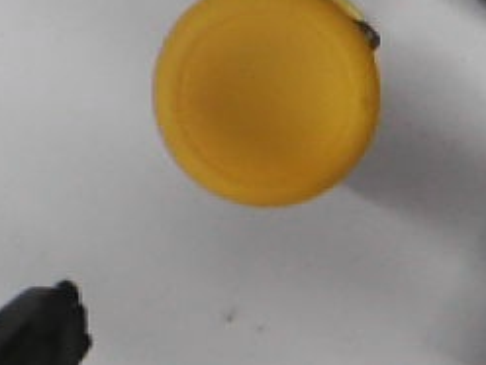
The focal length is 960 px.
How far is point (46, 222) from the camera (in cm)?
23.9
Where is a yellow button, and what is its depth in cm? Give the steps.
Pixel: (265, 73)
Endpoints: (186, 13), (347, 174)
Apparent size = sqrt((347 - 186)^2 + (174 - 13)^2) = 228 px
Actual size ≈ 3.8 cm
Distance from the camera = focal length * actual size / apparent size = 960 * 3.8 / 228 = 16.0 cm
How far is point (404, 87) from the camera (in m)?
0.236
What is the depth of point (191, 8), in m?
0.160
